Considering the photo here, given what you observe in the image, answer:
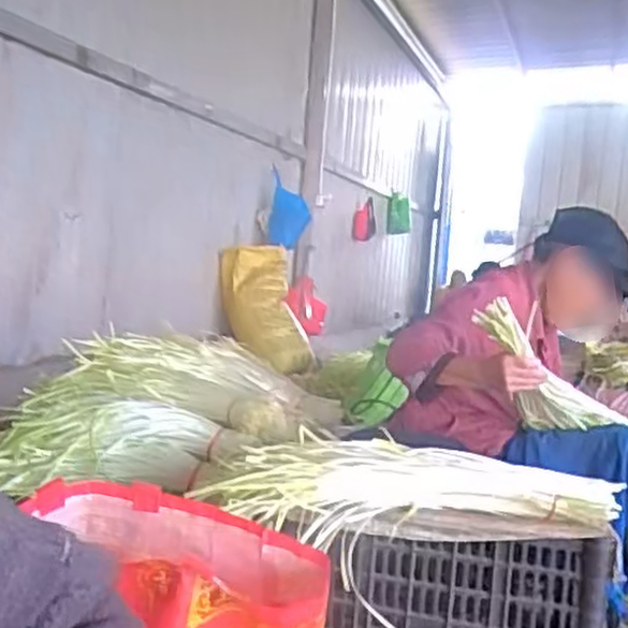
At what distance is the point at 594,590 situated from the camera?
3.683 ft

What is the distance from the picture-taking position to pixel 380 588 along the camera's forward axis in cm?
120.7

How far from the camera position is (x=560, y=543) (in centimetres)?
113.6

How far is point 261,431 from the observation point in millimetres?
1568

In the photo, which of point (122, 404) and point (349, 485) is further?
point (122, 404)

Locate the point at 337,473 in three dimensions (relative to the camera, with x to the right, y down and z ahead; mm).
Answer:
(37, 254, 1219)

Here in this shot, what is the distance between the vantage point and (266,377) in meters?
1.914

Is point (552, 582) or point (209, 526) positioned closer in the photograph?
point (209, 526)

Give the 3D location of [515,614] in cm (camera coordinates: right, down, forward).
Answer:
(30.7, 45.8, 116.8)

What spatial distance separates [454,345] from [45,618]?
124.8cm

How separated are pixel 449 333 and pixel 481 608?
1.736 ft

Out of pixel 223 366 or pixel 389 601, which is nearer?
pixel 389 601

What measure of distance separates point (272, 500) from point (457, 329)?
56.4 centimetres

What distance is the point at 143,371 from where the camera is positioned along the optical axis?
5.621 feet

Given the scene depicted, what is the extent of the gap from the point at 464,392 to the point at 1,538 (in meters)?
1.376

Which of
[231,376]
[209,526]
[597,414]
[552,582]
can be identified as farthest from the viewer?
[231,376]

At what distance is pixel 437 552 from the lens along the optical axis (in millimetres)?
1188

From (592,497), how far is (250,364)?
3.083 ft

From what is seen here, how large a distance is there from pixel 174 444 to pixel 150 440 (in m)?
0.049

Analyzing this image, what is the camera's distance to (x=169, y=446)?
1.557 meters

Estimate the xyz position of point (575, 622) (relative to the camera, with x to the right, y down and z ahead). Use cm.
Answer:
(38.9, 45.8, 114.2)

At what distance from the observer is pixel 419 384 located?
1.550 meters

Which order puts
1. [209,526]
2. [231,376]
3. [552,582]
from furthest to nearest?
1. [231,376]
2. [552,582]
3. [209,526]
